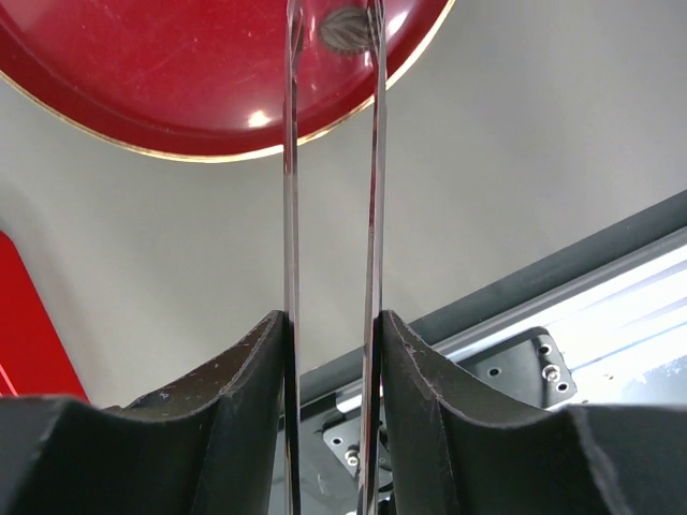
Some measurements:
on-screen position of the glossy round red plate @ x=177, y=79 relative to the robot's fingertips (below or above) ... above
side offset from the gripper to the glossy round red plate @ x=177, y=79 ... 9.3 cm left
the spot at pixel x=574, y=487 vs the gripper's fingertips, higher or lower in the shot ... lower
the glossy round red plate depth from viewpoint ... 24.6 cm
